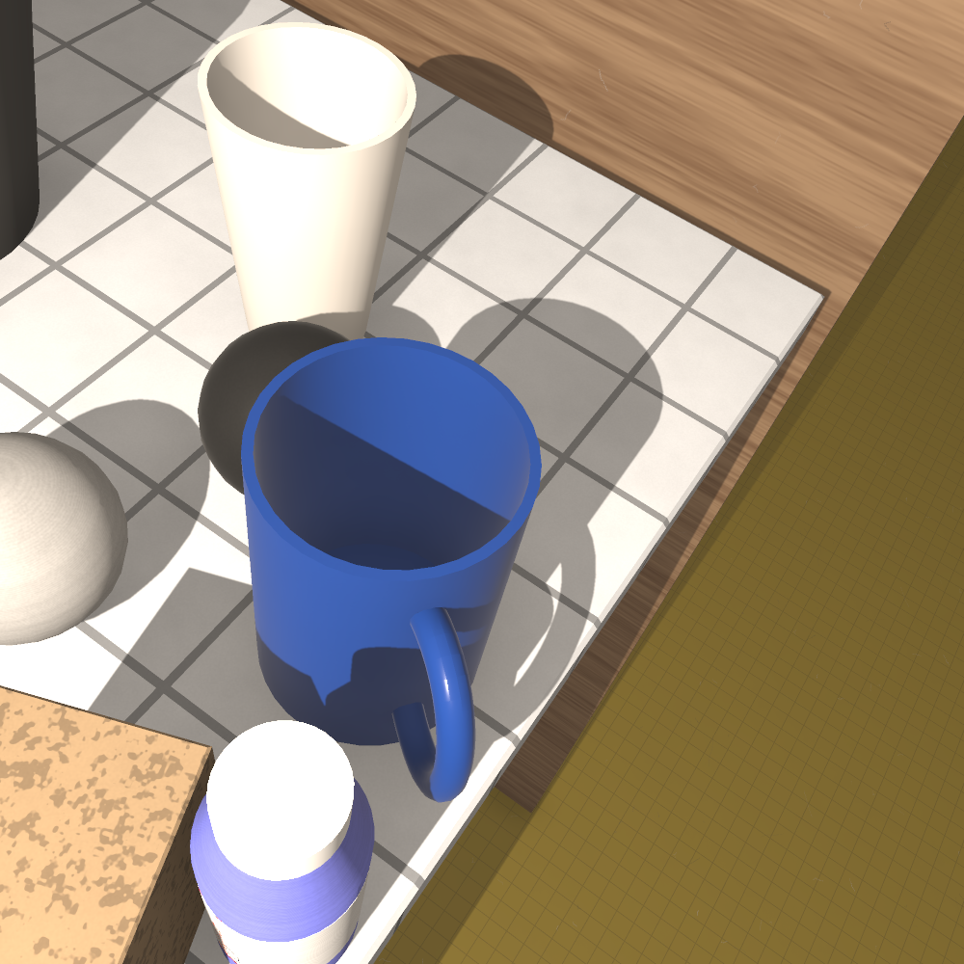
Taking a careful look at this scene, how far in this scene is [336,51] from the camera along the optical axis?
36.6 centimetres

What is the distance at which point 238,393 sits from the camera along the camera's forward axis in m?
0.332

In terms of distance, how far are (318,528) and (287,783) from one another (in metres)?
0.147

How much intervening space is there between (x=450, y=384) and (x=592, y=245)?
221 mm

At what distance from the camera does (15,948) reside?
21.3 cm

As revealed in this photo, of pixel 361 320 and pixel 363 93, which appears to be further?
pixel 361 320

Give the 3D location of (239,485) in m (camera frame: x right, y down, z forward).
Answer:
(-0.083, 0.001, 0.347)

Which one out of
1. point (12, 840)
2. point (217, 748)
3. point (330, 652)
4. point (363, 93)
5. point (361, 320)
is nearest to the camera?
point (12, 840)

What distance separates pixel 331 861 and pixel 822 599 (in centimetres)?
139.6

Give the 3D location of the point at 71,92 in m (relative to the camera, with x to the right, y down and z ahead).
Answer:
(-0.200, -0.190, 0.494)

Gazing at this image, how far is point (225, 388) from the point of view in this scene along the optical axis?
33.5 cm

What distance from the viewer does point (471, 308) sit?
0.451 m

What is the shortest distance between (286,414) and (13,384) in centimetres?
16.9

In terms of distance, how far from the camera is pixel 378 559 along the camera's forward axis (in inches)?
14.48

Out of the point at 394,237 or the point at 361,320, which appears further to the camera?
the point at 394,237

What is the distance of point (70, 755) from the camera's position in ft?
0.776

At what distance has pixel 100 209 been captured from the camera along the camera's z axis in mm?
452
